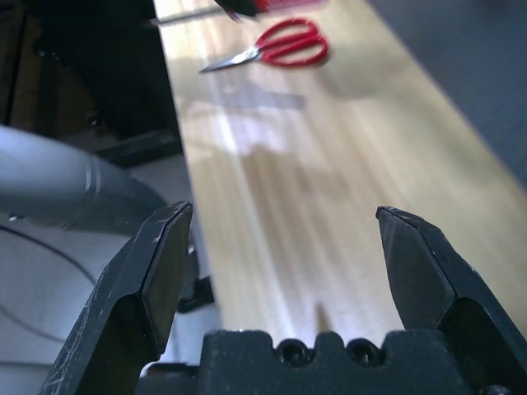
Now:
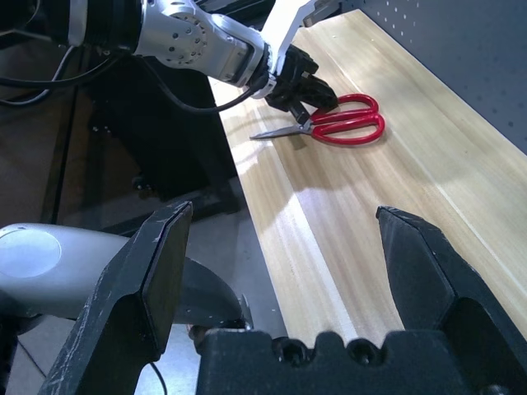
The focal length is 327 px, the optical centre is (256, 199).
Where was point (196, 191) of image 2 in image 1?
[154, 131]
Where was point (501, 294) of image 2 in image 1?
[390, 190]
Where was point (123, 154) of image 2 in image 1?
[78, 90]
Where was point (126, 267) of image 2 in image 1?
on the gripper
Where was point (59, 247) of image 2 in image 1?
out of view
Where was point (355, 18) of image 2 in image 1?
out of view
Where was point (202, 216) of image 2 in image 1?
[160, 155]
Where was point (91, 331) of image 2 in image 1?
on the gripper
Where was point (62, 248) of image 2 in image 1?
out of view
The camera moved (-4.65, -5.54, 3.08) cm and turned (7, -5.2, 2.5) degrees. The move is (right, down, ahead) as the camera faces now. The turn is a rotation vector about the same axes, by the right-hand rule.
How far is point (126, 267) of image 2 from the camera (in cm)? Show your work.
Match in image 1: it moves with the camera, so can't triangulate
Estimated depth ≈ 8.5 cm
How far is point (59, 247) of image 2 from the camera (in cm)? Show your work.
Match in image 1: out of view, so can't triangulate
Estimated depth ≈ 33.3 cm
